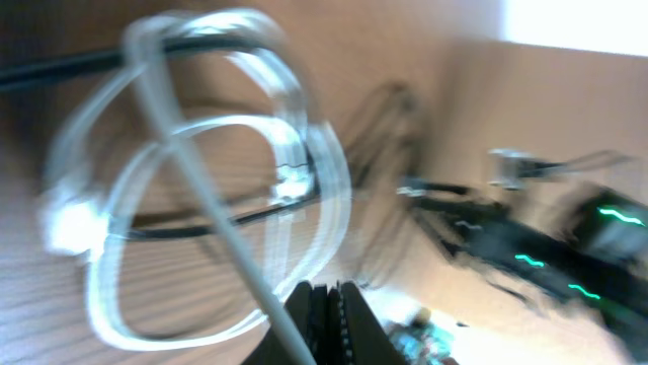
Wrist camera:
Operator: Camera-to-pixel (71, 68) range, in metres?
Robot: 0.084
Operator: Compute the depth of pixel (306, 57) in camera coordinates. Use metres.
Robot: 0.170
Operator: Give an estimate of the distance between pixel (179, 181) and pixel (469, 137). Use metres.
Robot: 0.967
